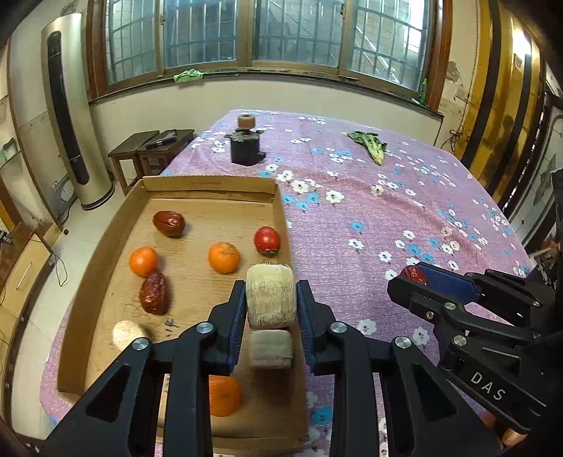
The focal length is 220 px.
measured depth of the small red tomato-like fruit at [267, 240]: 23 centimeters
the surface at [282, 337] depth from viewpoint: 15 centimeters
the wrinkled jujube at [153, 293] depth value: 17 centimeters
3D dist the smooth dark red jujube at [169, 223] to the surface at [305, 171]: 25 centimeters
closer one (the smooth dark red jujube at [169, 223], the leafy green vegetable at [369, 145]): the smooth dark red jujube
